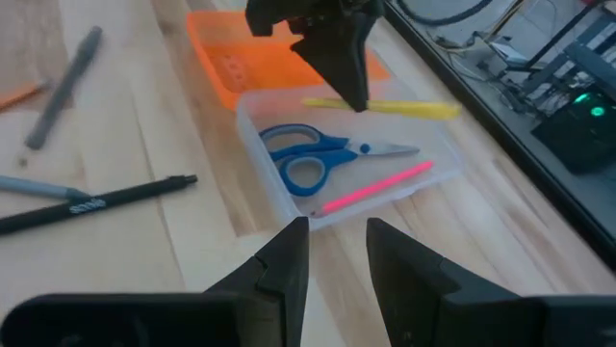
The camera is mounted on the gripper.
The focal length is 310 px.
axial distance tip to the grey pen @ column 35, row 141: 0.124 m
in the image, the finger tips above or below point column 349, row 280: above
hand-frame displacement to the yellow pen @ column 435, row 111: 0.092 m right, 0.015 m up, 0.162 m forward
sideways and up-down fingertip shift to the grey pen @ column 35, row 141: 0.211 m left, 0.000 m up
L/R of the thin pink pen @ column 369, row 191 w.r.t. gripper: right
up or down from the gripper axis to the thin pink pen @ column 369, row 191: down
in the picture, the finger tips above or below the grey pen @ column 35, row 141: below
